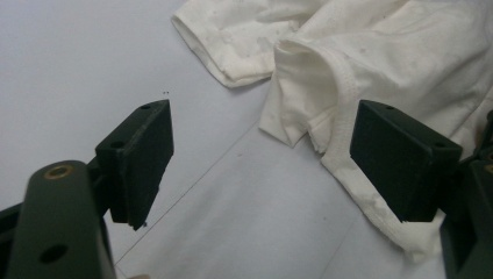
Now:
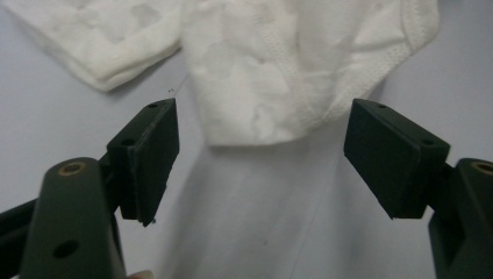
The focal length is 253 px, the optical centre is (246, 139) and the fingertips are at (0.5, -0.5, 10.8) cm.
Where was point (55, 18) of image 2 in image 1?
[208, 31]
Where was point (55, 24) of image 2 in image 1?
[207, 36]
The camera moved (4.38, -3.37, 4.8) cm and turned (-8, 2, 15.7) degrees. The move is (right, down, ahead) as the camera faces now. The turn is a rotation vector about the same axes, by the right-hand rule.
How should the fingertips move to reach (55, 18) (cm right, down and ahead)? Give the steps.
Same point in image 1: (208, 31)
Lens distortion: small
Without the rotation = (208, 31) rotated by (8, -2, -15.7) degrees = (161, 3)
Parallax in x = 161 - 55 = 106 px
Pixels from centre = 161 - 246 = -85 px
Depth = (focal length × move right - pixels from centre × move ahead) / parallax = (253 × 4.38 - (-85) × 4.8) / 106 = (1108.14 - (-408)) / 106 = 1516.14 / 106 = 14.3 cm
Right of the camera ≈ -10.9 cm
Down from the camera ≈ -7.0 cm
Offset = (right, down, depth) - fingertips = (-10.9, -7.0, 14.3) - (0.5, -0.5, 10.8) = (-11.4, -6.5, 3.5) cm
Is that point where the fingertips would close? no
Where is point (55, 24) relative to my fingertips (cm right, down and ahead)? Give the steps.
Same point in image 1: (207, 36)
Lens distortion: small
Without the rotation = (207, 36) rotated by (8, -2, -15.7) degrees = (161, 9)
Parallax in x = 161 - 55 = 106 px
Pixels from centre = 161 - 246 = -85 px
Depth = (focal length × move right - pixels from centre × move ahead) / parallax = (253 × 4.38 - (-85) × 4.8) / 106 = (1108.14 - (-408)) / 106 = 1516.14 / 106 = 14.3 cm
Right of the camera = (x - centre x) × depth / focal length = (55 - 246) × 14.3 / 253 = -10.8 cm
Down from the camera = (y - centre y) × depth / focal length = (24 - 139) × 14.3 / 253 = -6.5 cm
Offset = (right, down, depth) - fingertips = (-10.8, -6.5, 14.3) - (0.5, -0.5, 10.8) = (-11.3, -6.0, 3.5) cm
Is that point where the fingertips would close? no
